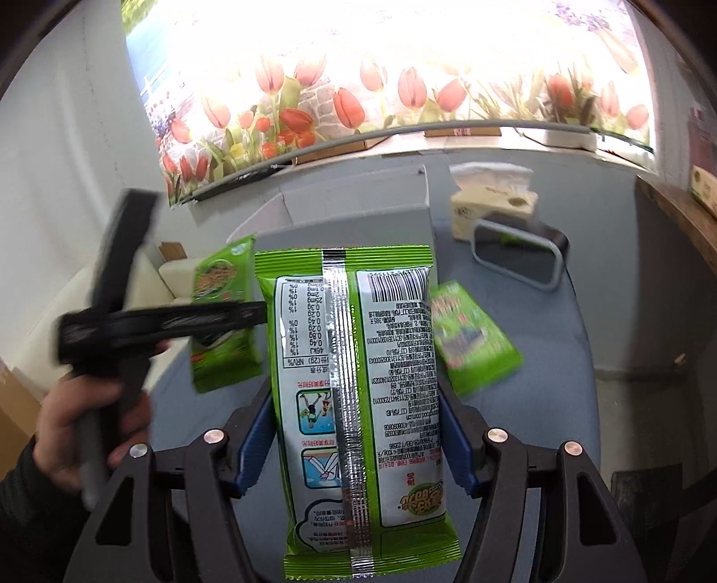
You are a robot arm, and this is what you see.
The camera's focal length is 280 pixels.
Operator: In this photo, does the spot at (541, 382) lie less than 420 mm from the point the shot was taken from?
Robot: Yes
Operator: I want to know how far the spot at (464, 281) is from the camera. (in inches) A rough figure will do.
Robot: About 14 in
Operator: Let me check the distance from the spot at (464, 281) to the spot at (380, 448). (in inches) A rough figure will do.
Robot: About 12 in
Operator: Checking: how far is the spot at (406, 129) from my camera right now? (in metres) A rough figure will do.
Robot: About 0.48 m
